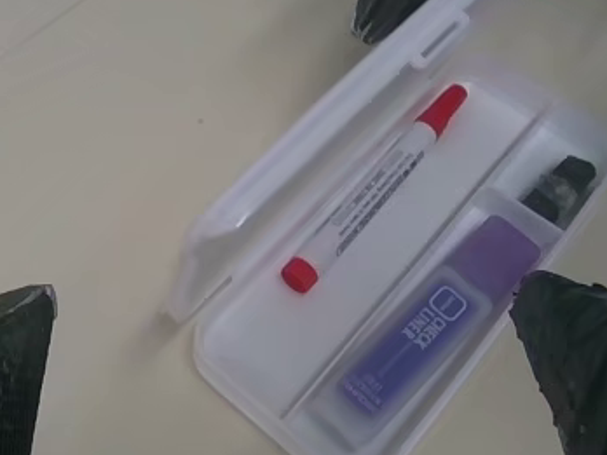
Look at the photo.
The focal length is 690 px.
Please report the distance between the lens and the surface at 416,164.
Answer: 30.1 cm
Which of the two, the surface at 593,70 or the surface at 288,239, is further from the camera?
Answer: the surface at 593,70
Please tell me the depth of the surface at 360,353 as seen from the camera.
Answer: 25.3 cm
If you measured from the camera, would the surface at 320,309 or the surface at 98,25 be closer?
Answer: the surface at 320,309
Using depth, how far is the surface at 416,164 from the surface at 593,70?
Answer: 11.1 cm
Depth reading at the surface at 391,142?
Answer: 30.2 cm
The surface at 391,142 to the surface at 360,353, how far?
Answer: 9.8 cm
